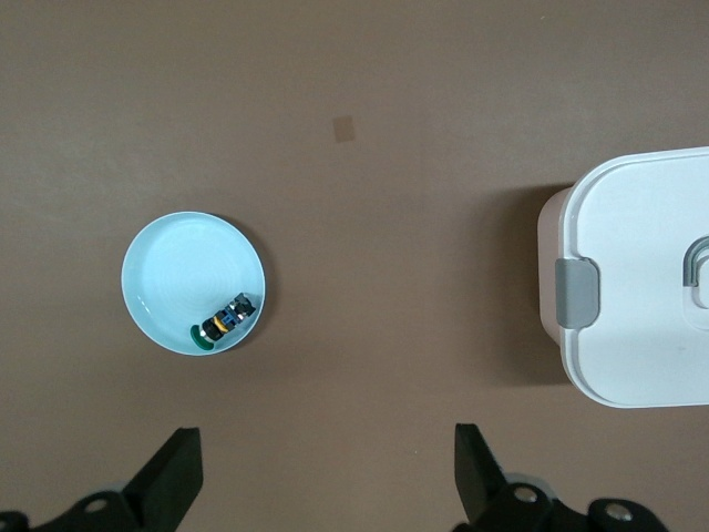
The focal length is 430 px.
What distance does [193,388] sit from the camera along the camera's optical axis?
1.903ft

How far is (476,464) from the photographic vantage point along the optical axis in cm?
12.0

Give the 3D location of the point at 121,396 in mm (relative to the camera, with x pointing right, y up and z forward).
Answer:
(-326, -173, 587)

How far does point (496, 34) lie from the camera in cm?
50.0

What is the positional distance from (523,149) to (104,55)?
0.523 m

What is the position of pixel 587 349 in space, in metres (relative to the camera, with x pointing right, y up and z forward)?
(0.212, -0.073, 0.395)

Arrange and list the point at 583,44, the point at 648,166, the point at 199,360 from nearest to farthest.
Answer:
1. the point at 648,166
2. the point at 583,44
3. the point at 199,360

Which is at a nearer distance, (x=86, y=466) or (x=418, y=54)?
(x=418, y=54)

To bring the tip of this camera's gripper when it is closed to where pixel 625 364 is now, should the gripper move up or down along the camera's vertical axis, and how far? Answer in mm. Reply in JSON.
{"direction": "down", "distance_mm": 25}

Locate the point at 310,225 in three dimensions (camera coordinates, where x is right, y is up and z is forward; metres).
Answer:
(-0.060, 0.057, 0.541)

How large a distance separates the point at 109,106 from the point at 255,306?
0.307m

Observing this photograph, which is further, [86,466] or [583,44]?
[86,466]

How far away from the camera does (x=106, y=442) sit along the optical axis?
598 mm

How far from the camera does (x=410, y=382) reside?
0.567m

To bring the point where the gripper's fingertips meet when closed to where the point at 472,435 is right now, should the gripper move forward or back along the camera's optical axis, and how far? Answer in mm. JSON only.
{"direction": "back", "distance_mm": 27}

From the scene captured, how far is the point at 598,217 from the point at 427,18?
1.009 ft

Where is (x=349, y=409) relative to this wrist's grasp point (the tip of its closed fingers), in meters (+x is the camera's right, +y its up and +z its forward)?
(-0.001, -0.124, 0.411)

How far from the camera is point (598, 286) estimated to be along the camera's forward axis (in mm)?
387

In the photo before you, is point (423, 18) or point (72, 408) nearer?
point (423, 18)

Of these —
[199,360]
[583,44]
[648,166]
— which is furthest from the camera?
[199,360]

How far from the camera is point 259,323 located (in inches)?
22.14

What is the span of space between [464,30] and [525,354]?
0.405m

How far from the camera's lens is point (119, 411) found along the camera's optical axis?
0.590 m

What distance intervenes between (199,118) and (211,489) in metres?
0.503

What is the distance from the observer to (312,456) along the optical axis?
588 millimetres

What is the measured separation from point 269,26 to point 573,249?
16.65 inches

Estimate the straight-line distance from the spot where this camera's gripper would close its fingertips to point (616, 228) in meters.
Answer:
0.337
